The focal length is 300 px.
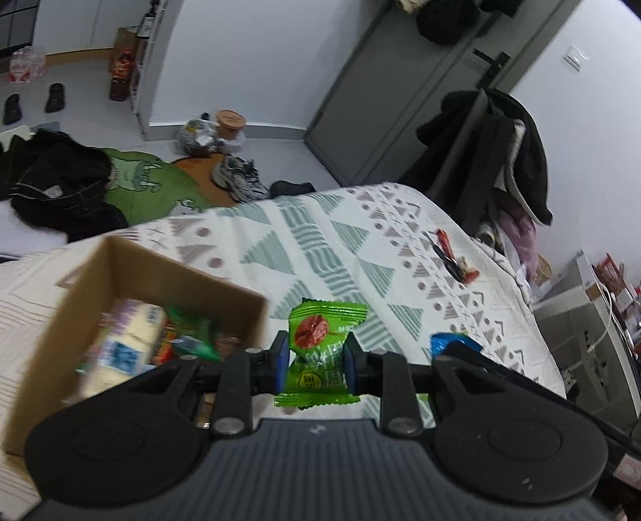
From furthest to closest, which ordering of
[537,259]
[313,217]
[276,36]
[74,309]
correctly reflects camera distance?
1. [276,36]
2. [537,259]
3. [313,217]
4. [74,309]

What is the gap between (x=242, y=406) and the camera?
0.222 feet

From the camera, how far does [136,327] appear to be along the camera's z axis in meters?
0.222

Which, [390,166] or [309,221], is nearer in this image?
[309,221]

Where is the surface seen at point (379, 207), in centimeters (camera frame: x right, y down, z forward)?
(12.8, -12.0, 58.9)

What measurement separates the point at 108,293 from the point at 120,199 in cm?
81.5

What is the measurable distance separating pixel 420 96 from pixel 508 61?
0.457m

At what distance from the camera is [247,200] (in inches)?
41.93

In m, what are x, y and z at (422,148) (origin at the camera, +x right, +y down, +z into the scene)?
(0.468, -0.527, 1.193)

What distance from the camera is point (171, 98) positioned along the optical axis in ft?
3.268

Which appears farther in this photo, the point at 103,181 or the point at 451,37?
the point at 451,37

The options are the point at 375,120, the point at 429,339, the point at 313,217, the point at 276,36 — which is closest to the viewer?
the point at 429,339

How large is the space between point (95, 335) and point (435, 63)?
1446mm

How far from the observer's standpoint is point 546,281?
2.870 feet

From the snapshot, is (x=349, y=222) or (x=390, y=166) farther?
(x=390, y=166)

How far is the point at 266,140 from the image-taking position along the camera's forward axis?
150.5cm

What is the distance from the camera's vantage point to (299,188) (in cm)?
124.7

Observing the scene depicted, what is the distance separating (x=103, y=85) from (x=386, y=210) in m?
1.750

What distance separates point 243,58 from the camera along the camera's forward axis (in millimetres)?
1021

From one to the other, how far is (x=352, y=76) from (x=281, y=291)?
1443 mm

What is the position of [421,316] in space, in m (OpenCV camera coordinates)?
(0.171, 0.080, 0.461)

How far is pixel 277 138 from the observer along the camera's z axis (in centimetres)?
155.3

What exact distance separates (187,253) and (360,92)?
1.391 meters
